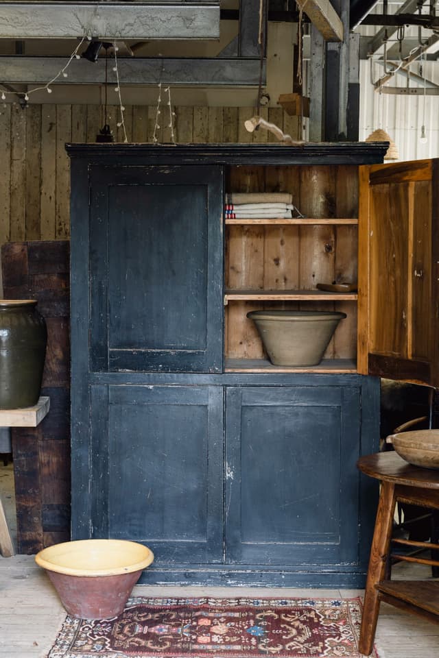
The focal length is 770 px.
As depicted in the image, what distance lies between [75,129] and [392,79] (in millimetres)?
4654

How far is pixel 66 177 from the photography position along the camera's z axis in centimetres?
766

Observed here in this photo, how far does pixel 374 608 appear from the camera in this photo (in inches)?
119

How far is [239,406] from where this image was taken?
3621 mm

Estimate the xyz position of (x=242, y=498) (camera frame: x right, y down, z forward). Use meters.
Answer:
(0.11, 0.81, 3.65)

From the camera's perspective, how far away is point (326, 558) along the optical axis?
3.64 m

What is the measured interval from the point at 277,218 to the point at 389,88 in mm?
3556

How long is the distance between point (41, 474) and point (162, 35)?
2.29m

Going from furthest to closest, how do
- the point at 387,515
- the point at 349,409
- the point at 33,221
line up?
the point at 33,221, the point at 349,409, the point at 387,515

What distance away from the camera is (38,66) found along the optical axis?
5.58 m

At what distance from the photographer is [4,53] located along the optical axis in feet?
21.3

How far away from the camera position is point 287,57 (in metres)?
6.25

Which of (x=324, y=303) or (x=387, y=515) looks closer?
(x=387, y=515)

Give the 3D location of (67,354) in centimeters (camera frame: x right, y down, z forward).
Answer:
(-81, 14, 408)

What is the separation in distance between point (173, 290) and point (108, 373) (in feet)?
1.65

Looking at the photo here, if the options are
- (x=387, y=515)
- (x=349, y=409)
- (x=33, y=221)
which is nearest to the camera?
(x=387, y=515)

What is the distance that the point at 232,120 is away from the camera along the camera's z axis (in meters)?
7.77

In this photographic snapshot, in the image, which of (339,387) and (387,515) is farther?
(339,387)

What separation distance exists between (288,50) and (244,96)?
4.22 ft

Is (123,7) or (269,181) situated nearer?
(123,7)

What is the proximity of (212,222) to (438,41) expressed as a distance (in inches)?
194

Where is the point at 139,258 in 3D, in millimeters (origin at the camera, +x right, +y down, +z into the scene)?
(-378, -336, 3631)

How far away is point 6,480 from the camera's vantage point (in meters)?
5.68
